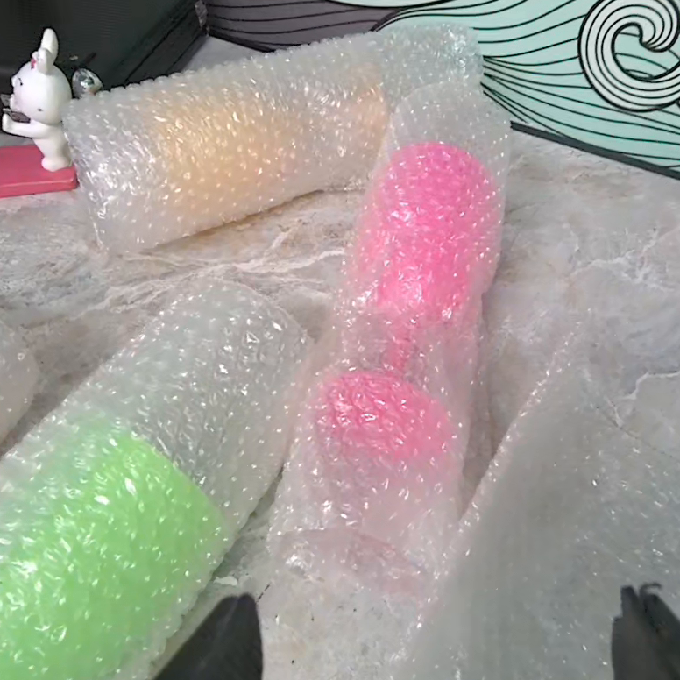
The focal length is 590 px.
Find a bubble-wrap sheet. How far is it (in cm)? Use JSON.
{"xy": [213, 145], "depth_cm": 39.8}
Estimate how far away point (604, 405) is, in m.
0.374
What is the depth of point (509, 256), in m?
0.454
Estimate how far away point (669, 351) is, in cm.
40.6
